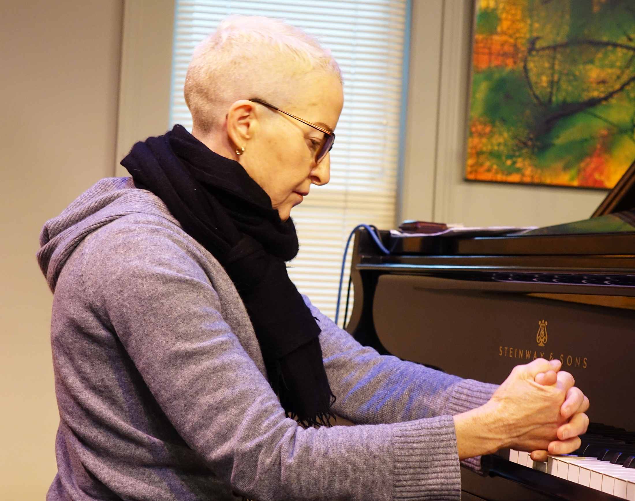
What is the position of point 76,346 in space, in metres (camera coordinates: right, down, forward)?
(-0.35, 0.14, 0.92)

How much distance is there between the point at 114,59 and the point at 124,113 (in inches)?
10.7

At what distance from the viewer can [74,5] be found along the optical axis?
283cm

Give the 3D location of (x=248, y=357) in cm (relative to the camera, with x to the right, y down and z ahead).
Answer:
(-10, 15, 88)

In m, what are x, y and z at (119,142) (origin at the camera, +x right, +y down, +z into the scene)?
(-0.89, -0.48, 2.81)

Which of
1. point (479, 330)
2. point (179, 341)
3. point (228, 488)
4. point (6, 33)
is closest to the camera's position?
point (179, 341)

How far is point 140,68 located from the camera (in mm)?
2838

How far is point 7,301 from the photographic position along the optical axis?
276cm

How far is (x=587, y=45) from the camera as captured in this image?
291cm

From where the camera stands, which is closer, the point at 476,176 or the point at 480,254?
the point at 480,254

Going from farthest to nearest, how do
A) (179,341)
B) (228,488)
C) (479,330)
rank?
(479,330) > (228,488) > (179,341)

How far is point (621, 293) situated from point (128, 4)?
2.48 metres

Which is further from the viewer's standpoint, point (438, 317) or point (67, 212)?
point (438, 317)

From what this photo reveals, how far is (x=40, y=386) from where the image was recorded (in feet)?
9.09

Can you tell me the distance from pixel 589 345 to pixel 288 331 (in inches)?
21.9

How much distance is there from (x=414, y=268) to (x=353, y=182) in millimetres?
1473

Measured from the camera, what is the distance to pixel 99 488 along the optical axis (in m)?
0.95

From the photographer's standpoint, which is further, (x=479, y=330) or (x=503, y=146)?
(x=503, y=146)

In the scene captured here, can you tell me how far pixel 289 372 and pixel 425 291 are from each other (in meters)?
0.62

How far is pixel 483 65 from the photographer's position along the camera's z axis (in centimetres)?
292

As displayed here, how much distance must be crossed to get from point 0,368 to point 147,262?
2.28m

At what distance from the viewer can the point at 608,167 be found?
2947mm

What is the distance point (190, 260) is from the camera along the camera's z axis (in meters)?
0.90
